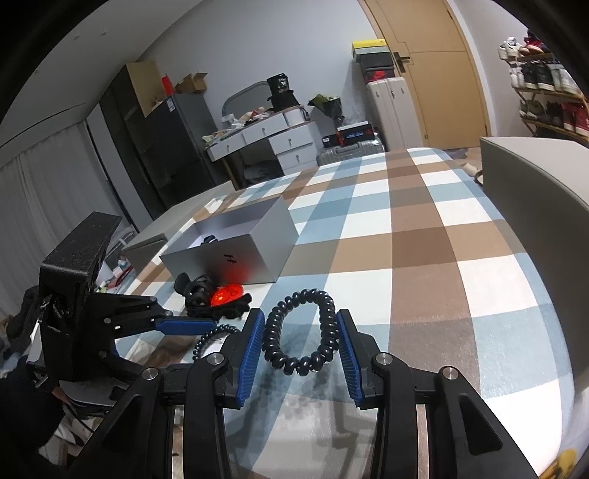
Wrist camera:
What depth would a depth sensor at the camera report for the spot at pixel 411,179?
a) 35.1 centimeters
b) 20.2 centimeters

a) 35.1 centimeters

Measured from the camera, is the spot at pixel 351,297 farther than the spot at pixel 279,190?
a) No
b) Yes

a) No

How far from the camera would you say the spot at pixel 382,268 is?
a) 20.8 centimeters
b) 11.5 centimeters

a) 20.8 centimeters

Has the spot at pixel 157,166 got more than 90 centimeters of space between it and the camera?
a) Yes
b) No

a) Yes

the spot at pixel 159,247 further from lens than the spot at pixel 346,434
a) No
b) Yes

b) Yes

